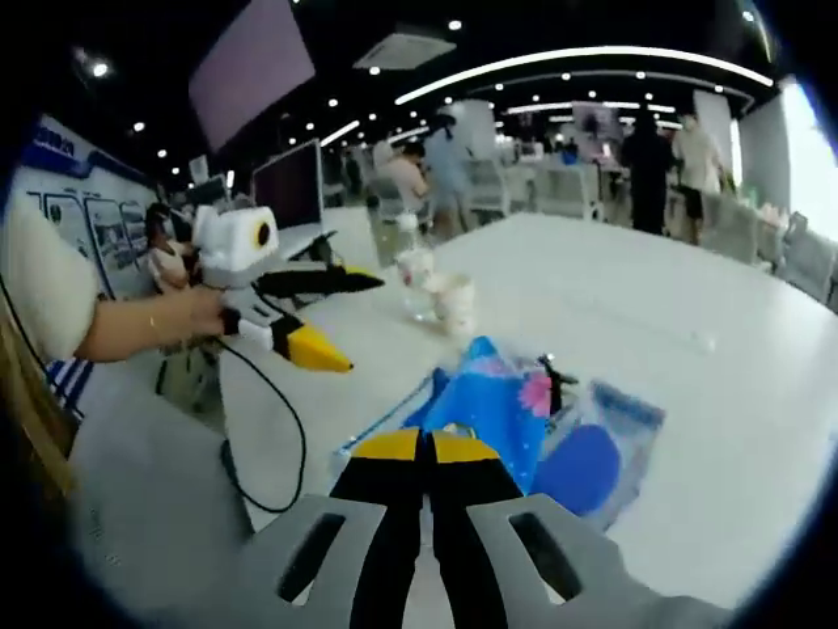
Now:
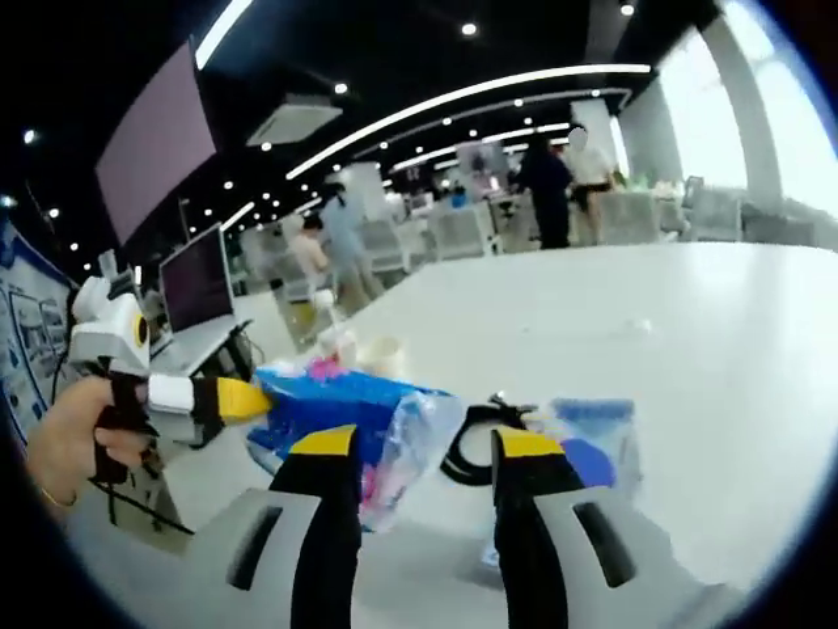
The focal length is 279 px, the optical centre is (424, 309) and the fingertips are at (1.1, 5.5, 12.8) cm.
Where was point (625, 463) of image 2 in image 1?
[631, 471]
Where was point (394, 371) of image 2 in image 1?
[460, 301]
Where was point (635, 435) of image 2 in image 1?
[651, 448]
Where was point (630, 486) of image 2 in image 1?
[624, 498]
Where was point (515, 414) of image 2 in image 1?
[556, 381]
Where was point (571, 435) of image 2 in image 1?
[596, 421]
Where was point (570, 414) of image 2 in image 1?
[603, 400]
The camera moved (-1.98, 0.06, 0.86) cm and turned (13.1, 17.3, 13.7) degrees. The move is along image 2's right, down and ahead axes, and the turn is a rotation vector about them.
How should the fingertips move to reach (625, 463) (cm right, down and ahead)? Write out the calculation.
Same point in image 1: (631, 471)
Lens distortion: too large to triangulate
Depth by eye ≈ 17.8 cm
Right of the camera ≈ 18.7 cm
Down from the camera ≈ 14.4 cm
Offset = (right, down, depth) - fingertips = (18.7, 14.4, 17.8) - (1.1, 5.5, 12.8) = (17.6, 8.9, 5.0) cm
Would the fingertips close on that exact spot? no
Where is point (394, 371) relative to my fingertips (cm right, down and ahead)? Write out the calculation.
Same point in image 1: (460, 301)
Lens distortion: small
Corrected for the turn = (460, 301) rotated by (-13.1, -17.3, -13.7) degrees = (380, 367)
Disparity in x = 380 - 394 = -14 px
Pixels from centre = 380 - 424 = -44 px
Depth = (focal length * move right - pixels from centre * move ahead) / disparity = (279 * (-1.98) - (-44) * 0.86) / (-14) = (-552.42 - (-37.84)) / (-14) = -514.58 / (-14) = 36.8 cm
Right of the camera ≈ -4.0 cm
Down from the camera ≈ 8.4 cm
Offset = (right, down, depth) - fingertips = (-4.0, 8.4, 36.8) - (1.1, 5.5, 12.8) = (-5.1, 2.9, 24.0) cm
Would the fingertips close on that exact spot? no
